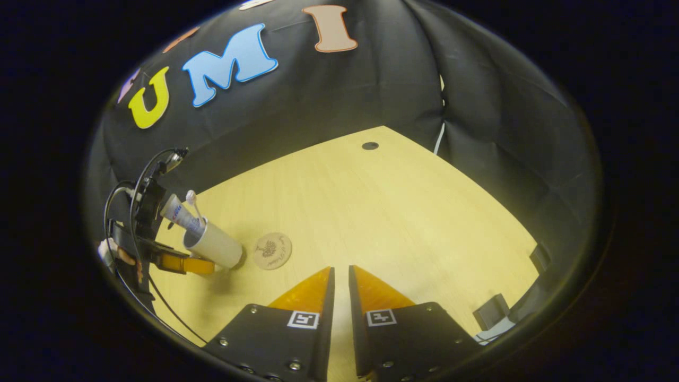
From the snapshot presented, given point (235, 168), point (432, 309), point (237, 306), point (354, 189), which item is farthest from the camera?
point (235, 168)

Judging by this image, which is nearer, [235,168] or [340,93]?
[340,93]

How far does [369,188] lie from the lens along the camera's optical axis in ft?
1.256

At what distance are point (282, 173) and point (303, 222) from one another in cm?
25.0

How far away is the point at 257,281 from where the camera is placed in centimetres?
25.2

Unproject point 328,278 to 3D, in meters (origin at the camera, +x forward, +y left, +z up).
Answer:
(0.122, 0.010, -0.076)

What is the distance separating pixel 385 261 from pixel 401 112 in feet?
2.012

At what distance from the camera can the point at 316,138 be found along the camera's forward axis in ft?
1.985

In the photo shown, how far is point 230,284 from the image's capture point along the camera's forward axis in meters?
0.248

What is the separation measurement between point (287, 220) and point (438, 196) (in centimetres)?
33.2

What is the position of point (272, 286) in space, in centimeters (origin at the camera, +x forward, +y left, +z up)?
(24.3, 12.0, -18.2)

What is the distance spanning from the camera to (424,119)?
1.896ft

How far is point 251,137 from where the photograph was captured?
0.522m

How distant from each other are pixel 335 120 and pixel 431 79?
439mm

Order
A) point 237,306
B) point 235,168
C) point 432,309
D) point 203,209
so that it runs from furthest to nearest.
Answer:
point 235,168, point 203,209, point 237,306, point 432,309

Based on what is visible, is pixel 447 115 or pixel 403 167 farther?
pixel 447 115

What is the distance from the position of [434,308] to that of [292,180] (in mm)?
475

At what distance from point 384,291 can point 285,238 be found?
0.872 feet

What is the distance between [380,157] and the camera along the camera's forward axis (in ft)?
1.527

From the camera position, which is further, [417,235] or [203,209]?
[203,209]

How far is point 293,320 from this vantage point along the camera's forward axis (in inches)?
2.42

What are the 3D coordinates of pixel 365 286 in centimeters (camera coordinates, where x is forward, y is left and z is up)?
(10.6, -1.8, -7.5)

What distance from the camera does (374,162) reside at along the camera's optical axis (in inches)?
17.88
